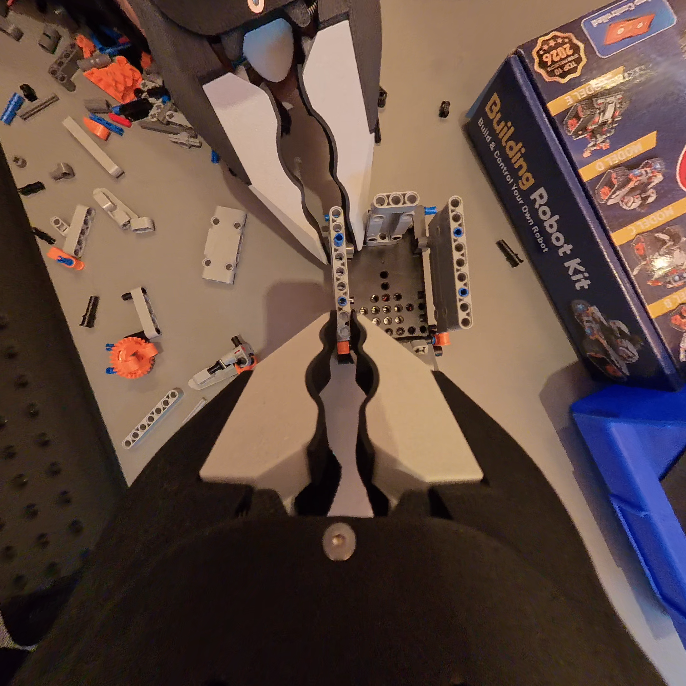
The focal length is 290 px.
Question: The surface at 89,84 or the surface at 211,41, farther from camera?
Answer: surface at 89,84

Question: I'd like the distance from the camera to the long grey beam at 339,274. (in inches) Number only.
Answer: 6.1

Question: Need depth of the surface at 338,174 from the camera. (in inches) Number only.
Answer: 6.0

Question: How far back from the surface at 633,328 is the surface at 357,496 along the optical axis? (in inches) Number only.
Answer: 1.9

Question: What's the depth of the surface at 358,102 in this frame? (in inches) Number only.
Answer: 5.3

